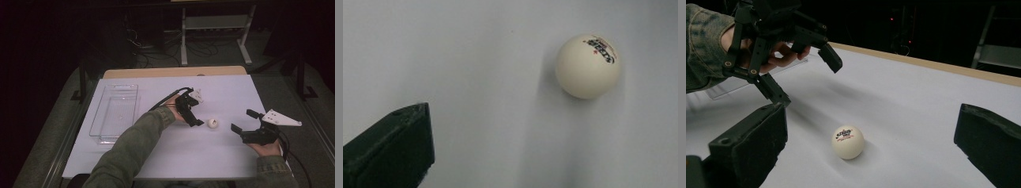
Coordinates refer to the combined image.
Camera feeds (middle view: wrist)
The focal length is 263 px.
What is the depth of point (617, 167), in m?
0.163
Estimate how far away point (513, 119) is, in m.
0.178
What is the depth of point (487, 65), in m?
0.195
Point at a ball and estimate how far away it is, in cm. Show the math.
Pixel: (588, 64)
Opposite edges: (555, 67), (621, 67)
Apparent span = 621 - 555 = 66 px
Physical span ≈ 3.8 cm
Distance = focal length × physical span / apparent span = 263 × 3.8 / 66 = 15.1 cm
